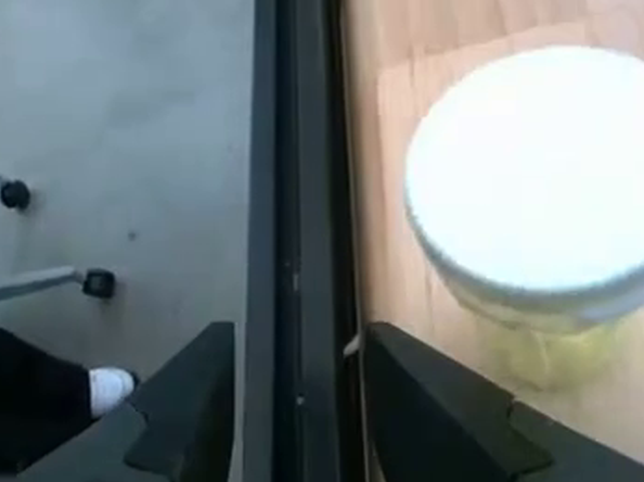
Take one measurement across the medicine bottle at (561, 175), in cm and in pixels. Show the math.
Actual size: about 2.9 cm
Edges: (503, 58), (630, 311)
Apparent size = sqrt((630 - 503)^2 + (311 - 58)^2) = 283 px
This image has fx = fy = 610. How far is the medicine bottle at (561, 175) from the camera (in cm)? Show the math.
Depth = focal length * actual size / apparent size = 610 * 2.9 / 283 = 6.3 cm
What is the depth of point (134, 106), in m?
1.39
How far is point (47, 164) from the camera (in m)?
1.44
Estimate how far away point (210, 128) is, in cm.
126.8
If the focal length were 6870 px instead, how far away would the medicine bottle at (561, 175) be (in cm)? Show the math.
Depth = focal length * actual size / apparent size = 6870 * 2.9 / 283 = 70.4 cm
